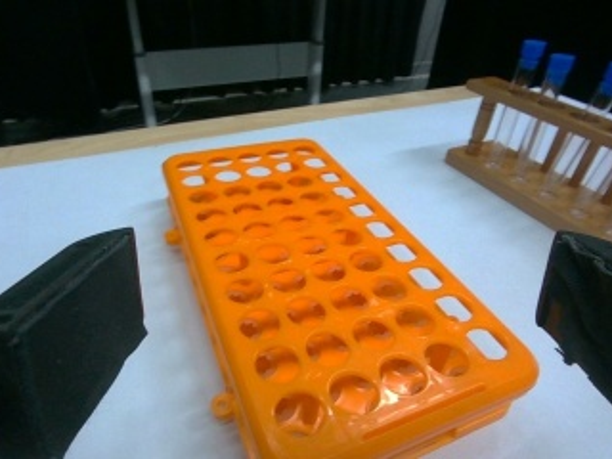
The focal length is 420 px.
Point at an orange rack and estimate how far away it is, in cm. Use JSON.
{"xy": [371, 362], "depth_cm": 17.1}
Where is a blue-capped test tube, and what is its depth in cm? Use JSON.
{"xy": [532, 50], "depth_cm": 33.8}
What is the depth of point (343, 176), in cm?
29.9
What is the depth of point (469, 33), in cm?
140.1
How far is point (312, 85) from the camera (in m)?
1.93
